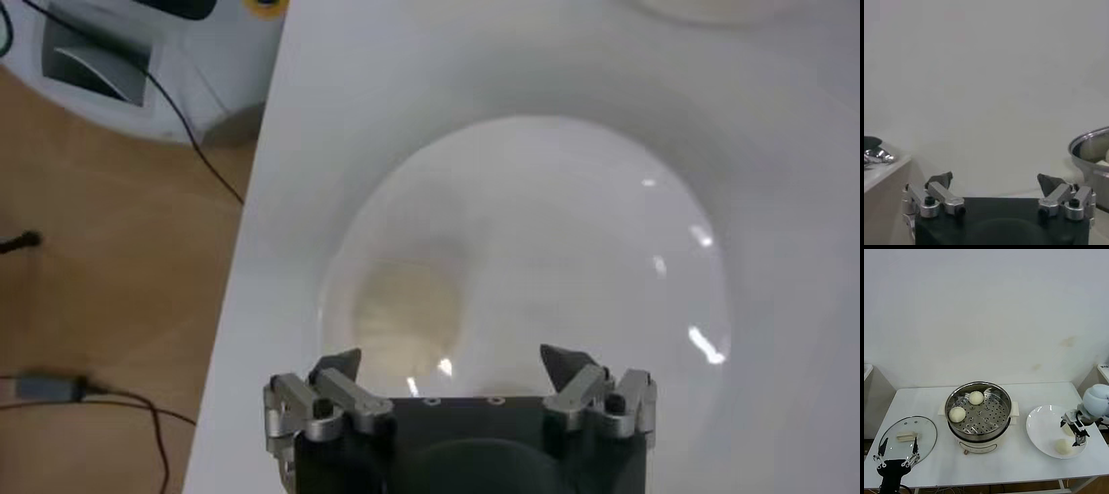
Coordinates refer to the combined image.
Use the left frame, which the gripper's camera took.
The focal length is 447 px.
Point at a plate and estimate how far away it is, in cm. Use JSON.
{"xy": [564, 229], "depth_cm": 33.4}
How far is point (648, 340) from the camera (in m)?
0.349
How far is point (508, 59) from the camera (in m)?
0.325
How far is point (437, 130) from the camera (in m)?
0.323
